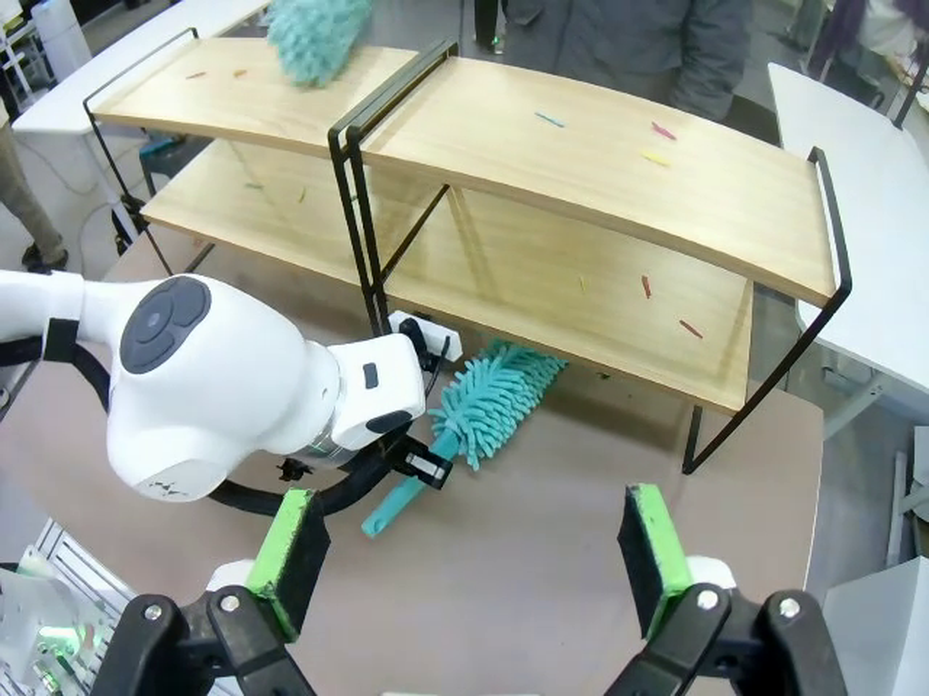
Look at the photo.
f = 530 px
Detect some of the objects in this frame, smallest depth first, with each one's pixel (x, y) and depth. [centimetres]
wooden shelf: [666, 177]; 38.0 cm
wooden shelf: [669, 321]; 52.5 cm
white table: [510, 579]; 53.9 cm
white table: [880, 174]; 97.6 cm
white table: [61, 112]; 120.8 cm

